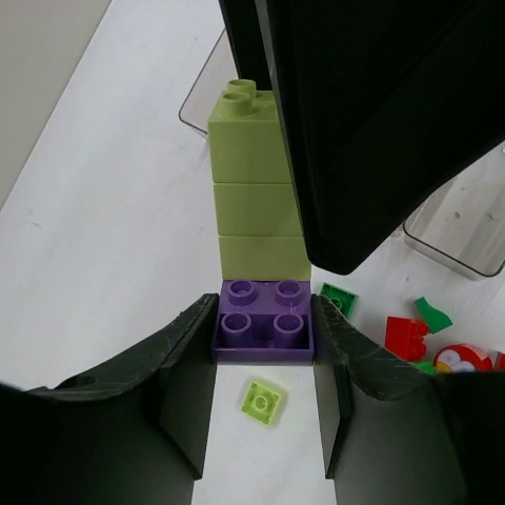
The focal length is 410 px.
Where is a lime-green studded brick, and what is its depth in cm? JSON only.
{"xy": [261, 404], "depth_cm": 37.9}
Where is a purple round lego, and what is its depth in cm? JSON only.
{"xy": [289, 325], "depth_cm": 13.1}
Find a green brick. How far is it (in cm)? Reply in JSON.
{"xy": [249, 209], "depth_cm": 13.1}
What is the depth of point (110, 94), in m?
0.493
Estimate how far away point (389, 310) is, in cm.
37.2
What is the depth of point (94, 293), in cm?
47.0
